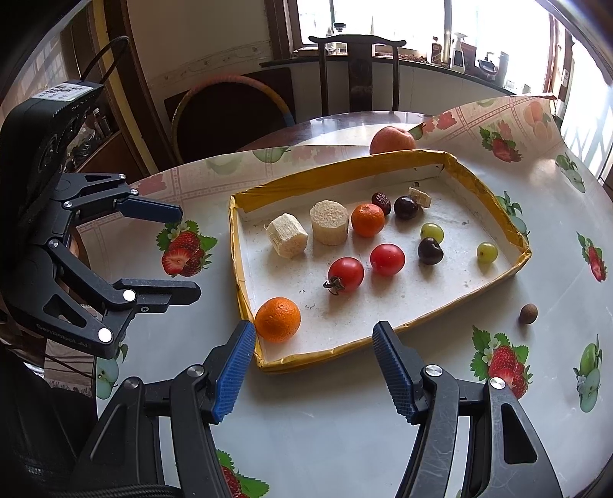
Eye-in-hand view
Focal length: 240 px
Camera-to-spot at pixel [495, 161] range? approx. 0.280 meters
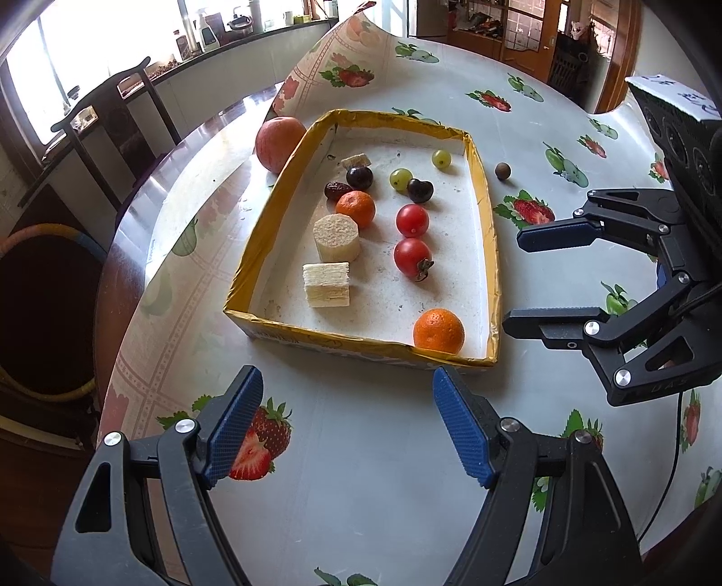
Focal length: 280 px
Camera-to-spot at pixel [169, 182] range? approx. 0.405 meters
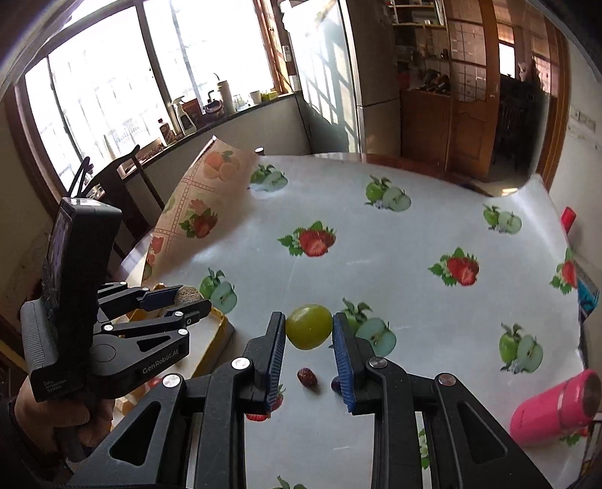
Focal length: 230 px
Camera-to-spot at pixel [496, 165] range? approx. 1.864 meters
